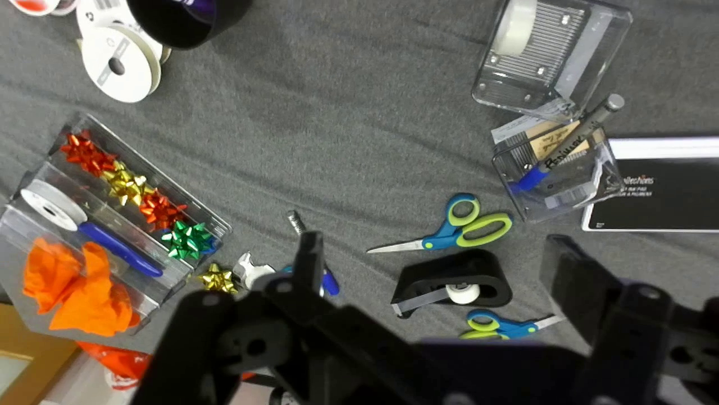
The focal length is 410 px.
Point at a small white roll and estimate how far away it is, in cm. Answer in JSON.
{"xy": [463, 293], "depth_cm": 55.4}
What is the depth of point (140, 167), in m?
0.590
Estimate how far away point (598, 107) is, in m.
0.360
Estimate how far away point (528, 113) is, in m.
0.397
